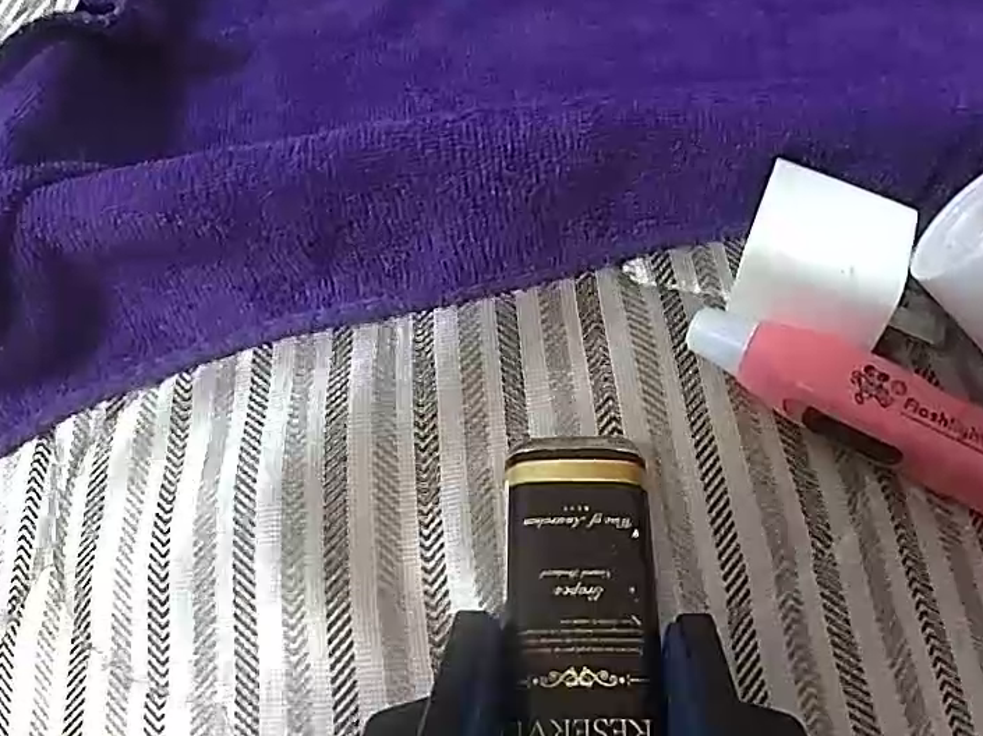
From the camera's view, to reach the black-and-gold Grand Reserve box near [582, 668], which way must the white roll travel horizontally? Left.
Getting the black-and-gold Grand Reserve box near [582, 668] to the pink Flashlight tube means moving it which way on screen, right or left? Right.
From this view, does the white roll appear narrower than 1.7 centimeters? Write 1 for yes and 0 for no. 0
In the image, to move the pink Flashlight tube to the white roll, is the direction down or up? Up.
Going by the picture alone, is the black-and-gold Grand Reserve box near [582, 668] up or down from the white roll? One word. Down.
